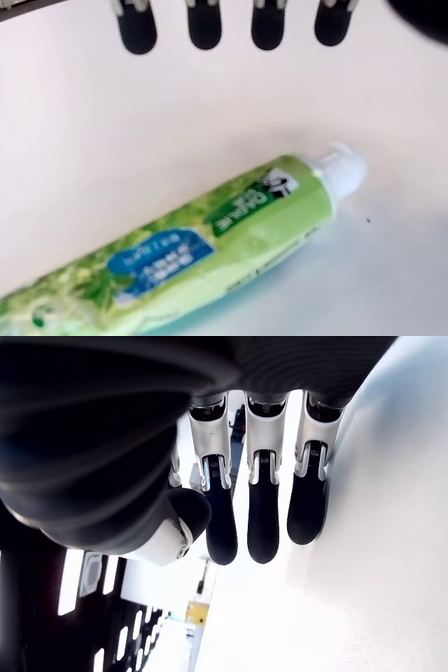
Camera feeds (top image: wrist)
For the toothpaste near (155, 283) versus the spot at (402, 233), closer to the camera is the toothpaste near (155, 283).
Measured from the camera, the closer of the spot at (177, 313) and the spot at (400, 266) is the spot at (177, 313).
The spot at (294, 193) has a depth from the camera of 4.6 inches.
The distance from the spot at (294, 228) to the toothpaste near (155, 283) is 1.6 inches.
